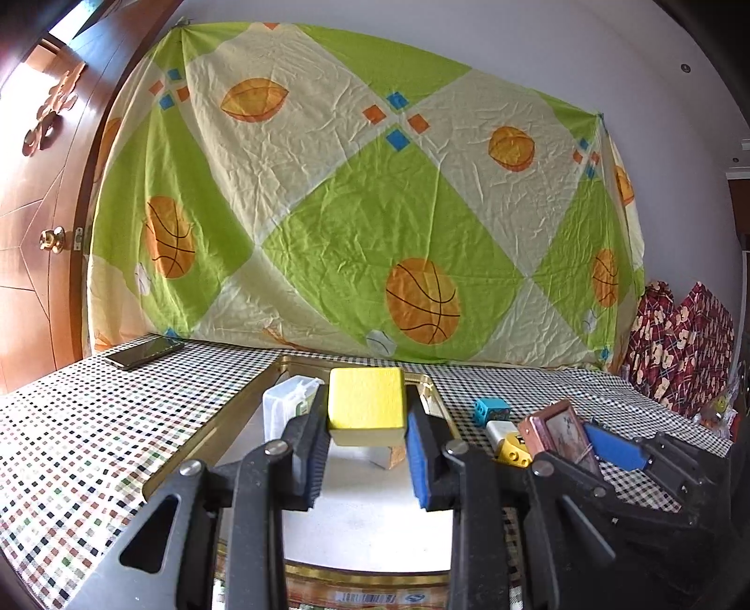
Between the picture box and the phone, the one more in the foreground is the picture box.
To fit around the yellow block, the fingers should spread 28mm.
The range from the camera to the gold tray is 178mm.
